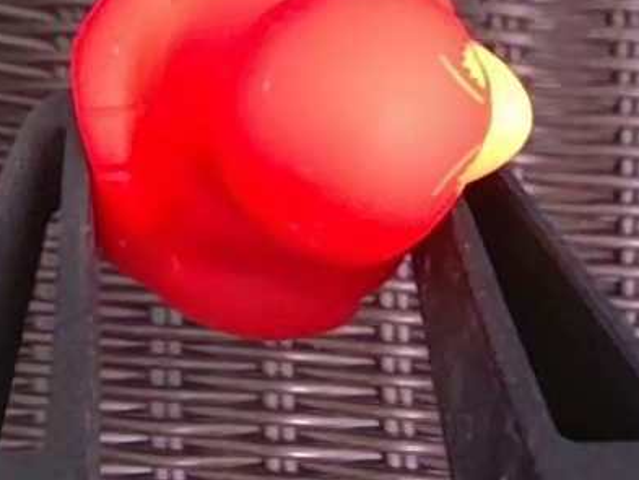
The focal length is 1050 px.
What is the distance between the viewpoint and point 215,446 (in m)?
0.199

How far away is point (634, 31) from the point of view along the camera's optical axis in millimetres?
214

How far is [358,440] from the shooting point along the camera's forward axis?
20.3 centimetres

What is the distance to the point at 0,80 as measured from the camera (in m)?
0.197

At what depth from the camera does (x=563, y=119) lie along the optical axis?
0.211 metres

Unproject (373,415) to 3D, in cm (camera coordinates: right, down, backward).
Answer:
(0.9, 3.3, -20.3)

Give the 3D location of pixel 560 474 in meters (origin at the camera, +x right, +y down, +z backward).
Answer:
(0.018, 0.017, -0.083)

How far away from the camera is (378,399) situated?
20.4 cm

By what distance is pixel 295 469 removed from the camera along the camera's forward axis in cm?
20.1

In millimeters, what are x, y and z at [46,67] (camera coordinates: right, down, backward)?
(-53, -34, -199)

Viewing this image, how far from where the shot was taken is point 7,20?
198 mm

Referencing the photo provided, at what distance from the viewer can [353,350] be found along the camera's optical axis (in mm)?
204
